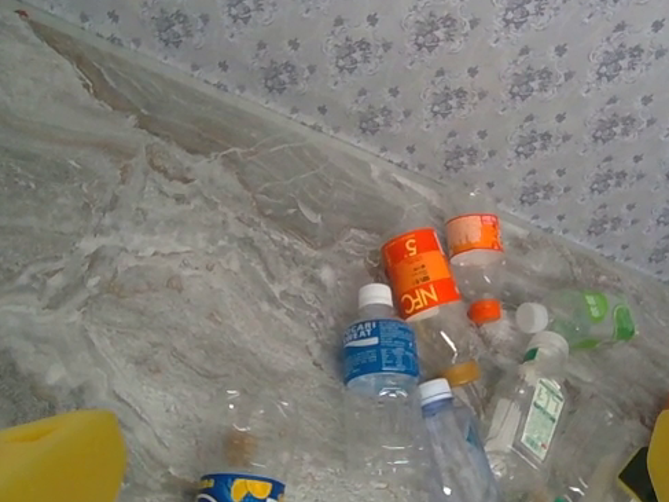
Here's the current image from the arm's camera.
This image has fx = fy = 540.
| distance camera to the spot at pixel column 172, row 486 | 38.8 cm. |
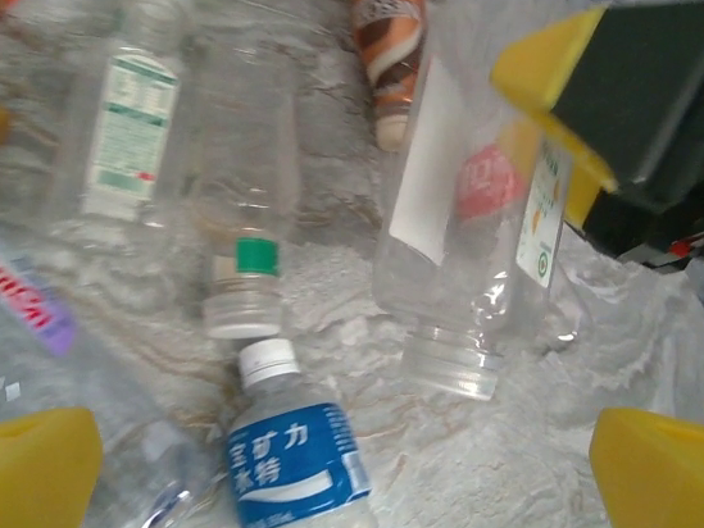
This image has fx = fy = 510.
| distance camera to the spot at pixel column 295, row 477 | 22.9 cm. |
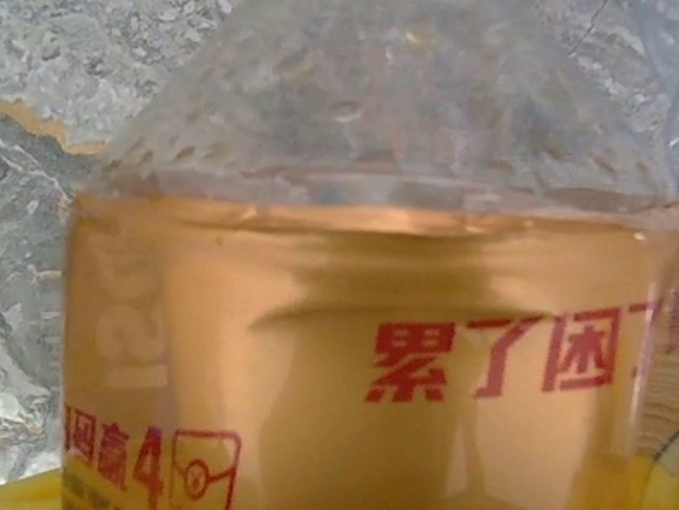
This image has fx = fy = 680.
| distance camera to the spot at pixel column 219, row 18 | 10.3 cm. |
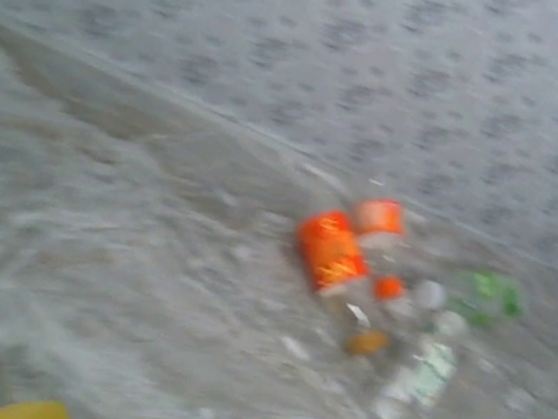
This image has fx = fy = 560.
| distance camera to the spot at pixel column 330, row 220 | 59.5 cm. |
